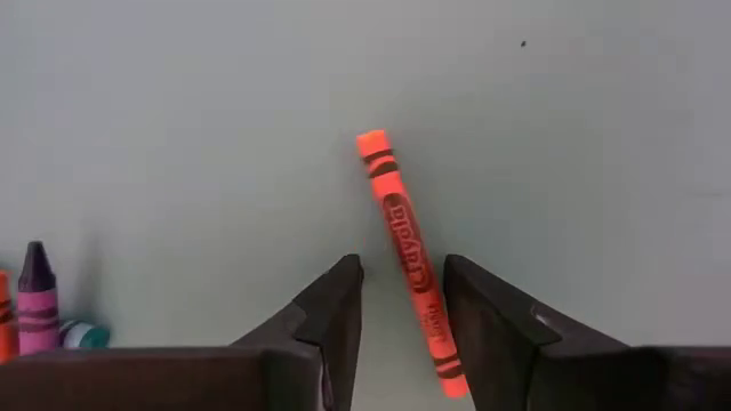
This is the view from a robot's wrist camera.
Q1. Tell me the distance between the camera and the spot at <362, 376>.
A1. It's 0.113 m away.

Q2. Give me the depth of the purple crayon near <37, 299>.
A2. Its depth is about 0.100 m.

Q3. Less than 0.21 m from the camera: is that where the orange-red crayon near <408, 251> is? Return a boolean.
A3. True

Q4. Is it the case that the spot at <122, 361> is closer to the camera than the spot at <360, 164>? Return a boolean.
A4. True

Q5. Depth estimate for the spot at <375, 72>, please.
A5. It's roughly 0.108 m from the lens.

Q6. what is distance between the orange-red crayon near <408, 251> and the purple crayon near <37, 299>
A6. 0.103 m or so.

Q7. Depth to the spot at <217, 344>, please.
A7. I'd say 0.114 m.

